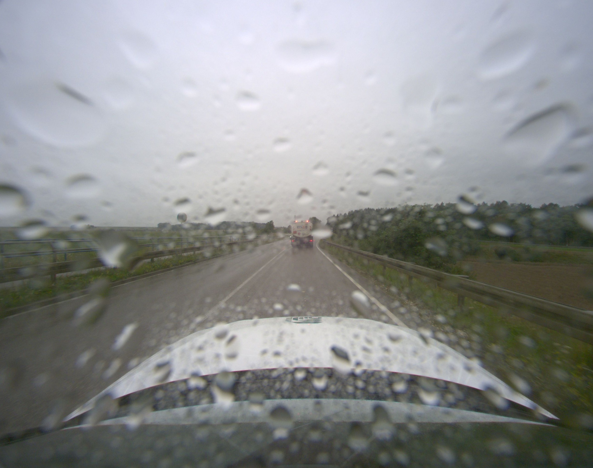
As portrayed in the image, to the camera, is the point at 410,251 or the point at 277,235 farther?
the point at 277,235

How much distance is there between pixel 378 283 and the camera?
22.7ft

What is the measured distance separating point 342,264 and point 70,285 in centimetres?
962

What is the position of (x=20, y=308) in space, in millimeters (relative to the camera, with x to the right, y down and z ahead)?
(-5762, 1543, 4570)

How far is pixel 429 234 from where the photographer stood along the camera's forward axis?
15.5 m

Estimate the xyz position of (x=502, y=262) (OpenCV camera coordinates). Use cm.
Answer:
(6821, 986, 7496)

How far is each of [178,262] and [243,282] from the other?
18.0 ft

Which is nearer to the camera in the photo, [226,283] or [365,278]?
[226,283]

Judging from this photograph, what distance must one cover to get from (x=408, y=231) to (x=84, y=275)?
15454 mm

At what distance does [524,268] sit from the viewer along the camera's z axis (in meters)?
61.0

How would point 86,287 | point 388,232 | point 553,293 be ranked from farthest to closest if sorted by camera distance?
point 553,293, point 388,232, point 86,287

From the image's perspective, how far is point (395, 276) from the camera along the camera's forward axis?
730 centimetres

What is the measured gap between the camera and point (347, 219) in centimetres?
4730

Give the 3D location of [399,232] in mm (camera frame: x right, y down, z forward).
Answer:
(6516, -24, 14602)

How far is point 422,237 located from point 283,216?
14.2m

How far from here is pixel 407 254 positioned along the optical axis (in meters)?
14.6

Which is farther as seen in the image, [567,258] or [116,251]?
[567,258]

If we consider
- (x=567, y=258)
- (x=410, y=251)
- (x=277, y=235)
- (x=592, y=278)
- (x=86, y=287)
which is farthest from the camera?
(x=567, y=258)

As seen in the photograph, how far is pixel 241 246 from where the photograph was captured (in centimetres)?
2236

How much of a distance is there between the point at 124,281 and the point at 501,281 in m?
59.6

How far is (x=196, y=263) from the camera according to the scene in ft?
39.7

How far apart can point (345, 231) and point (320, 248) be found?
2503cm

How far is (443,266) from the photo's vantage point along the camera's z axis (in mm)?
14189
